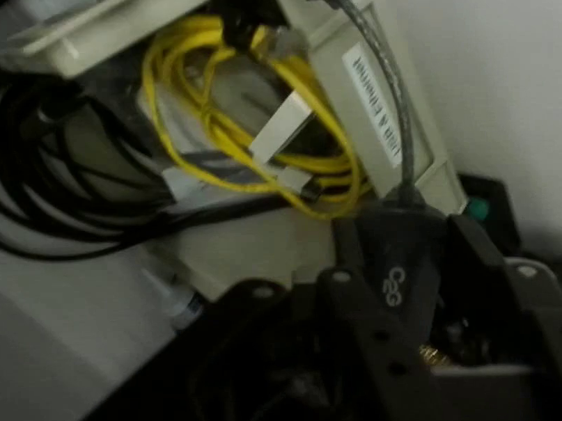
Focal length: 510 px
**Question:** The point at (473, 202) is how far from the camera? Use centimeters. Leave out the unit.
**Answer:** 32.5

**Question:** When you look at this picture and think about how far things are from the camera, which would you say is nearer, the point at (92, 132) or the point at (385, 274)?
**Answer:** point at (385, 274)

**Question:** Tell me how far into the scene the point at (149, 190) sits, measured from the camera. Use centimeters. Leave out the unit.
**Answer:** 43.9

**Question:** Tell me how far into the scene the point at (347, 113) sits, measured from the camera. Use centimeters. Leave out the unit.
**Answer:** 25.7

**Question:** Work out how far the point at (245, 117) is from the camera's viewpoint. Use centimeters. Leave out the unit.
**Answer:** 35.3

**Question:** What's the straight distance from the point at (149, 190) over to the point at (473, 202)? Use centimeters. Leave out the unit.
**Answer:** 26.2

